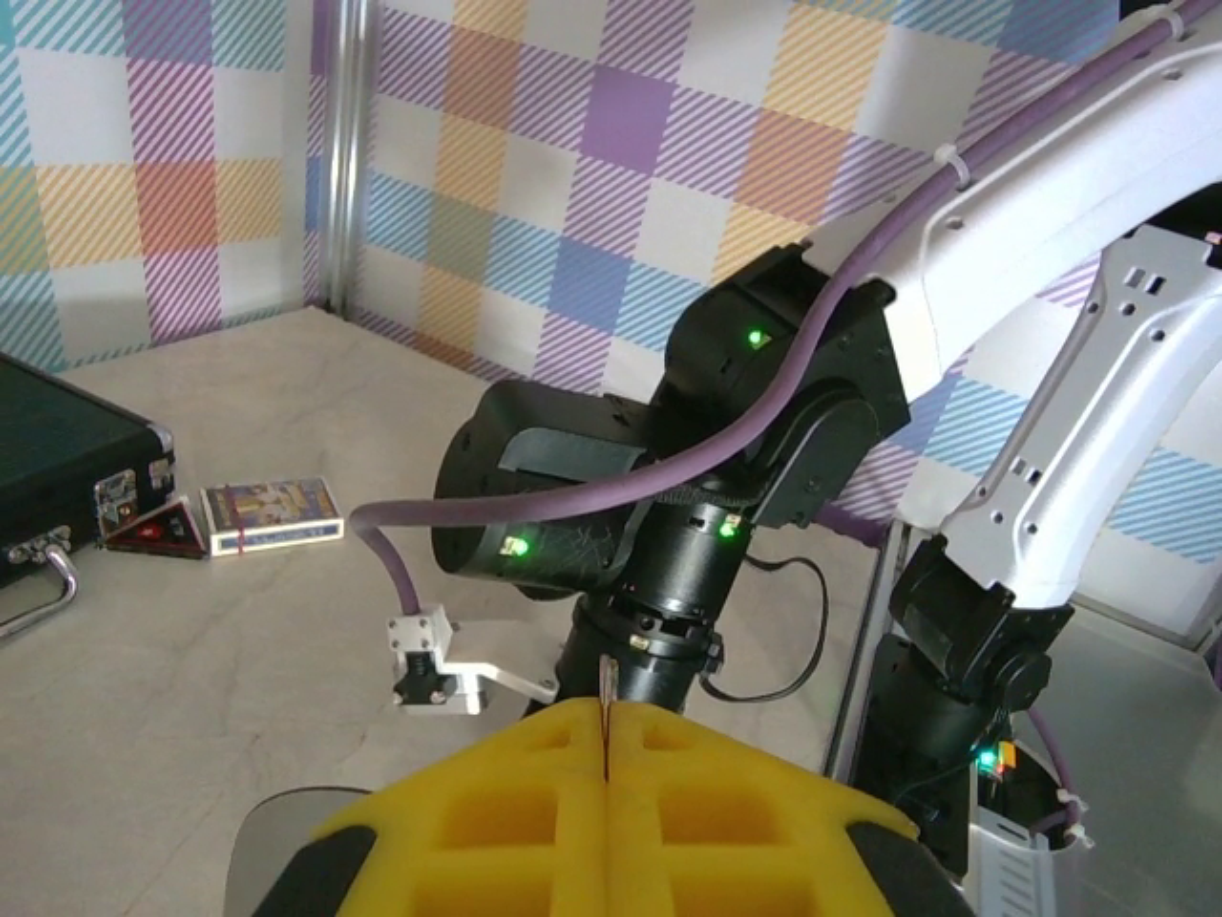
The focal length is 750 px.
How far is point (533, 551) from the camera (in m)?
0.248
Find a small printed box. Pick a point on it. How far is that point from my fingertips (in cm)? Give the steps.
Where the fingertips would meet: pixel (606, 745), depth ≈ 9.3 cm
Small printed box: pixel (273, 514), depth ≈ 53.0 cm
Forward = object depth - fingertip depth = 53.0 - 9.3 = 43.7 cm
Right of the fingertips ≈ -23.2 cm
Down from the fingertips ≈ 0.3 cm
Total distance = √(forward² + right² + down²) = √(43.7² + (-23.2)² + 0.3²) = 49.5 cm
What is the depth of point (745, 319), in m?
0.262
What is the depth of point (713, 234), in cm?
76.6
